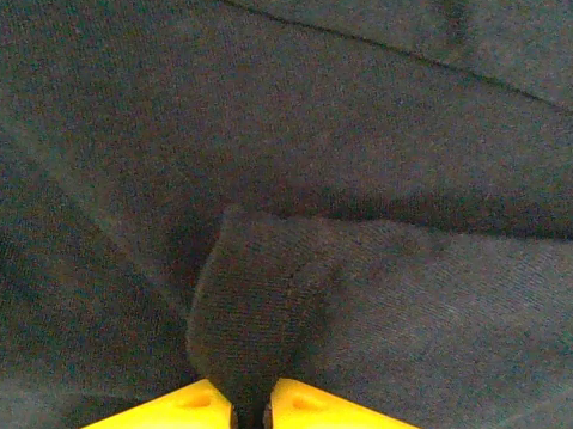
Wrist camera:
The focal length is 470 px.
**Question:** Compute the depth of pixel (162, 167) in camera coordinates.
1: 4 inches 2: 2 inches 3: 1 inch
**Answer:** 1

**Question:** Guess how far pixel (266, 332) is from the lens. Round it.
**Answer:** 4 inches

**Question:** Checking: how far is pixel (56, 166) from my camera right now?
1: 7 inches 2: 4 inches 3: 20 inches 4: 12 inches
**Answer:** 2

